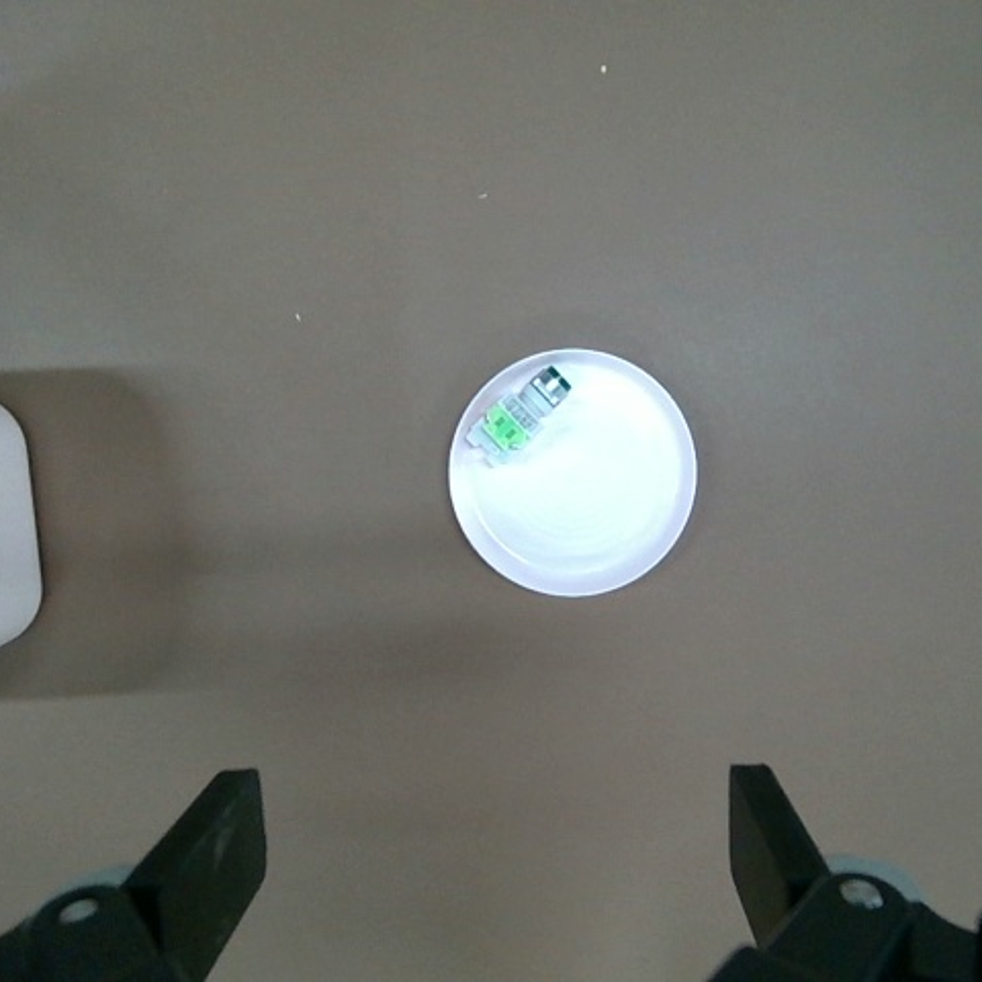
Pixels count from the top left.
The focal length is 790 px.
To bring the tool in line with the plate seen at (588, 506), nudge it right.
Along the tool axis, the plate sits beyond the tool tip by 0.445 meters.
